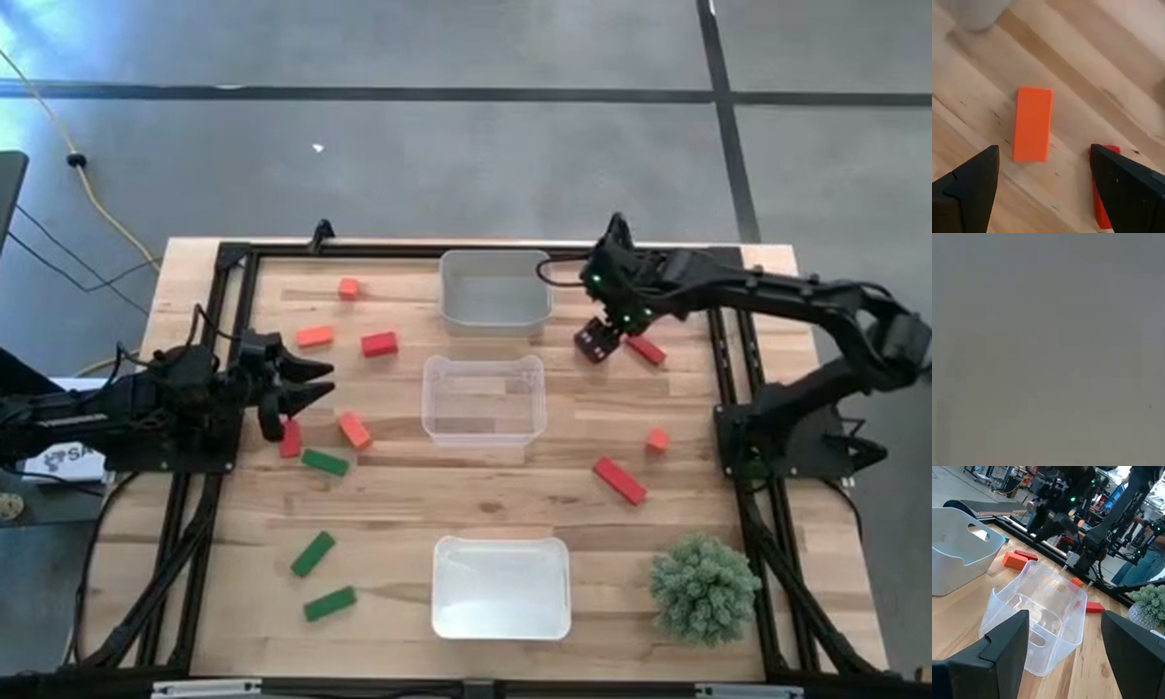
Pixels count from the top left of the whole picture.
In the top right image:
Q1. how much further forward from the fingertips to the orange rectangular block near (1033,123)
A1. 2.6 in

